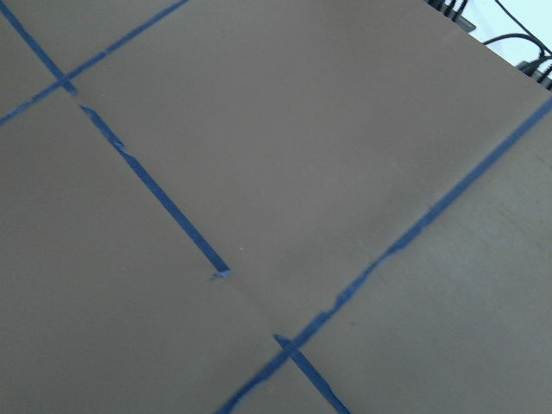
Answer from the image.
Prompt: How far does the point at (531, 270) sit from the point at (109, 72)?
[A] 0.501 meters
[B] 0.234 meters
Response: A

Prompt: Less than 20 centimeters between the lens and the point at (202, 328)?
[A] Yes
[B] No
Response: B

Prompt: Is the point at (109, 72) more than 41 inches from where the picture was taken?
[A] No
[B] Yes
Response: A

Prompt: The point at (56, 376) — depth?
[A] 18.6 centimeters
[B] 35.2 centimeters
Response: B

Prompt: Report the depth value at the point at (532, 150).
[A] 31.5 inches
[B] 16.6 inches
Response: B

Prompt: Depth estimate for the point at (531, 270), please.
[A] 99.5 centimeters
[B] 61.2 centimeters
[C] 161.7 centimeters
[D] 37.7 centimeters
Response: D

